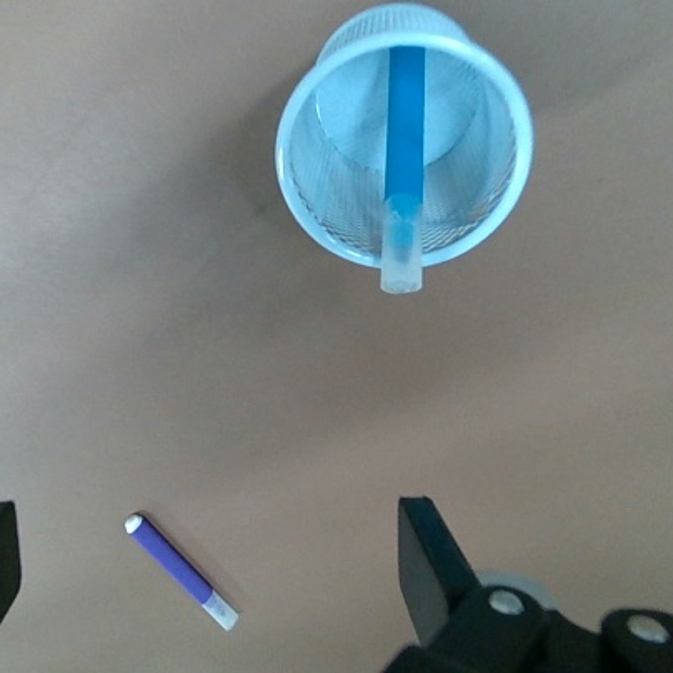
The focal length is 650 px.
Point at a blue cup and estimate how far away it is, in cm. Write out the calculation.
Position in the image: (299, 189)
Edges: (316, 242), (485, 52)
Apparent size = √((485 − 316)² + (242 − 52)²) = 254 px
Actual size ≈ 9.1 cm
Depth = focal length × actual size / apparent size = 650 × 9.1 / 254 = 23.3 cm
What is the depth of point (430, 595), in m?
0.122
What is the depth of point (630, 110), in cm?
29.9
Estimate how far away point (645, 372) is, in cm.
36.1
